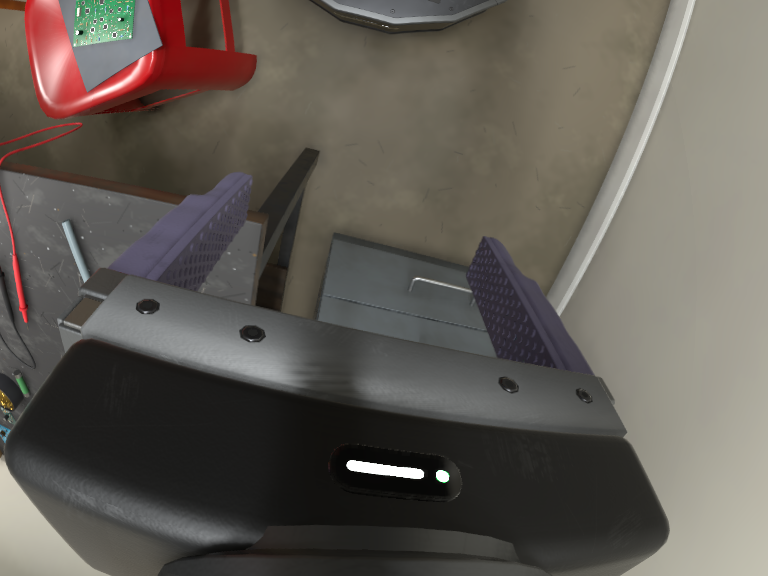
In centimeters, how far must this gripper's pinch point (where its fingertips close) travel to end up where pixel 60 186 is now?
37.9

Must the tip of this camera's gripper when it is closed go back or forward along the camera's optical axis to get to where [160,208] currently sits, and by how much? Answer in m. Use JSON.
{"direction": "forward", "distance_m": 0.163}

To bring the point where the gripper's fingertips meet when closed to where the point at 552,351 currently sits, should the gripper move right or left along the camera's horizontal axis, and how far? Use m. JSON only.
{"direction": "right", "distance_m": 0.061}

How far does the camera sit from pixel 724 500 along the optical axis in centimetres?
45.9

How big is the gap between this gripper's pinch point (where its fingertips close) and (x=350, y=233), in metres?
0.954

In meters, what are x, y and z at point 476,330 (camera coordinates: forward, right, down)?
(0.863, 0.205, 0.094)

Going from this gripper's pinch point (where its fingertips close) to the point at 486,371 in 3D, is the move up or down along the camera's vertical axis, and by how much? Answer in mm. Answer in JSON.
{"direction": "down", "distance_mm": 45}

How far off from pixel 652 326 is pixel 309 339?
96.3 centimetres

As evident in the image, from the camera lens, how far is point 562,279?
118.6cm

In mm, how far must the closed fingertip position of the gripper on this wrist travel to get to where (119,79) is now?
607

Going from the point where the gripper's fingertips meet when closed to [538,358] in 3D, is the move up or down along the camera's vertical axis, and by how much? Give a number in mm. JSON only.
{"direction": "down", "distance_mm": 51}

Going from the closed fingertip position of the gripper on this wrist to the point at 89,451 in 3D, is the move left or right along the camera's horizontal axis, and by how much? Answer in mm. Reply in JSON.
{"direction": "left", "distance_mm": 28}

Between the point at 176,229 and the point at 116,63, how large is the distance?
0.621 meters

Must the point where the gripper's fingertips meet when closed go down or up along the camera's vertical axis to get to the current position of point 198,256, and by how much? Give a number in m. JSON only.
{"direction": "down", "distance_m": 0.018}

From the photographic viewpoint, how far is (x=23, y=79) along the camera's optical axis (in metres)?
0.774

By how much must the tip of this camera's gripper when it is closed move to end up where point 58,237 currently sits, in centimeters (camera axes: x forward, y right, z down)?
(17.0, -37.1, -3.0)

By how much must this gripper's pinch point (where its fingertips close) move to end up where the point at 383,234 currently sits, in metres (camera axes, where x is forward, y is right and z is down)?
(0.946, 0.008, -0.124)

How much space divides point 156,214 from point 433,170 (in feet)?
2.661

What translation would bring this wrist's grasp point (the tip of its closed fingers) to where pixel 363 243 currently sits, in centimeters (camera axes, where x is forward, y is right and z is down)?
(92.8, -4.9, -9.6)

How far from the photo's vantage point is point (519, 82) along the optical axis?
90.6 cm
